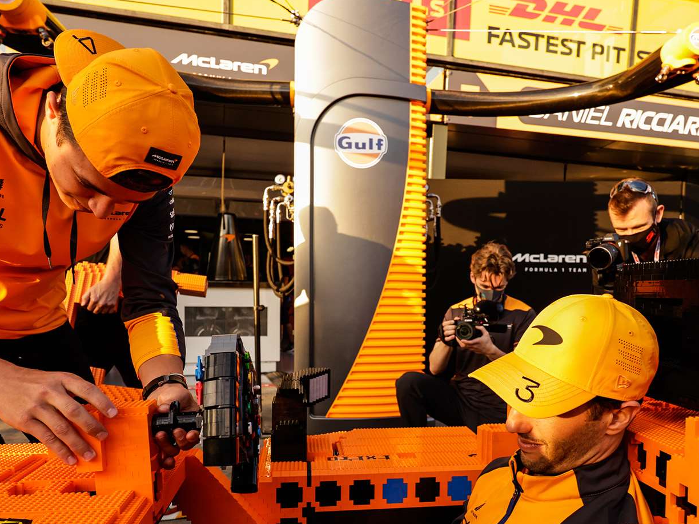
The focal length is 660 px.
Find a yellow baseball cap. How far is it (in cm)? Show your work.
Position in the image: (577, 358)
Edges: (486, 385), (654, 334)
Apparent size = sqrt((654 - 486)^2 + (385 - 334)^2) = 176 px
Physical size ≈ 24.8 cm
Distance from the camera = focal length * physical size / apparent size = 660 * 24.8 / 176 = 93.0 cm
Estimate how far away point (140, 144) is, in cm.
84.3
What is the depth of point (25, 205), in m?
1.081
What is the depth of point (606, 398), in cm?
94.1
